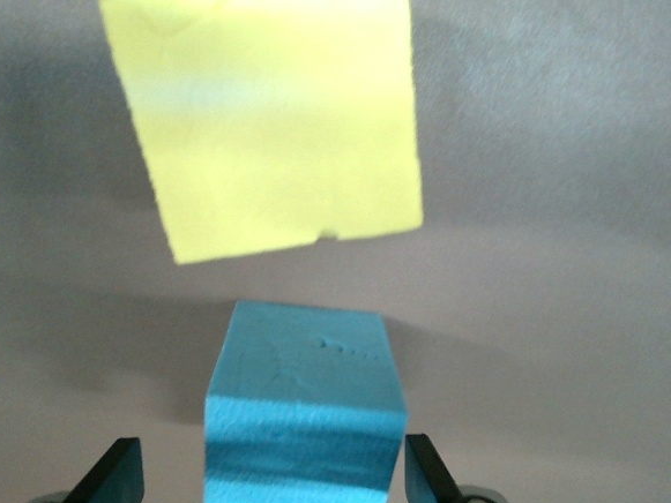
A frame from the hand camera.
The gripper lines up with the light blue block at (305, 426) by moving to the right.
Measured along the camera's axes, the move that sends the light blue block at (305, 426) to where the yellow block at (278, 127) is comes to 9 millimetres left, 95 millimetres up and 15 millimetres forward.
